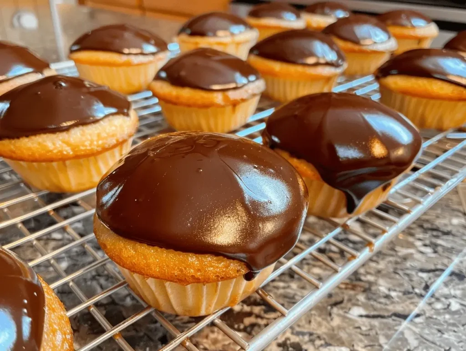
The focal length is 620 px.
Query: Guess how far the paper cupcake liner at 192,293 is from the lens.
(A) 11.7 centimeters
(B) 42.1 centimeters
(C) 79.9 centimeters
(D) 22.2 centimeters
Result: D
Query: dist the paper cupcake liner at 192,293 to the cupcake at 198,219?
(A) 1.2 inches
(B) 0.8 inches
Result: A
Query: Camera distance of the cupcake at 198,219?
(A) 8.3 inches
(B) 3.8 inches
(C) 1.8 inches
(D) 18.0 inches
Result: A
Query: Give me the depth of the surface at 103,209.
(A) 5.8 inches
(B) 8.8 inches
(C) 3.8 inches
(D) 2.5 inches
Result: B
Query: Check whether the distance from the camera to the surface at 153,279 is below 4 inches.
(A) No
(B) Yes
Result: A
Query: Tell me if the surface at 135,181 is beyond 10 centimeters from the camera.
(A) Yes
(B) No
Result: A
